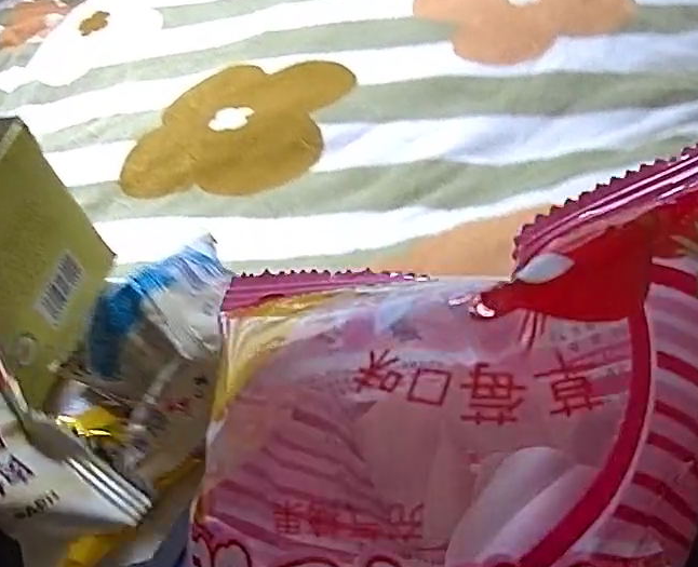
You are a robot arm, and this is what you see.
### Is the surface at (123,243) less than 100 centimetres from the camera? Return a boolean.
true

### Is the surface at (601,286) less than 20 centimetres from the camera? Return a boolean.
true

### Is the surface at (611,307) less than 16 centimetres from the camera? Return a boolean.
true

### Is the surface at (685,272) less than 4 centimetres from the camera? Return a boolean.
false

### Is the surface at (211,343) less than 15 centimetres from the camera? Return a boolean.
false

